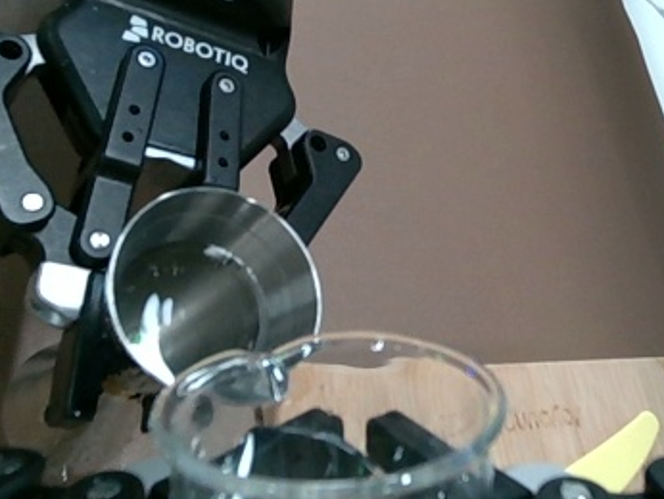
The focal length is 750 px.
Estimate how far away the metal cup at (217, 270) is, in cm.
18.8
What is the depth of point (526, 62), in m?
0.50
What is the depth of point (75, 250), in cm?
17.4
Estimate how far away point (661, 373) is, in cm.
39.4
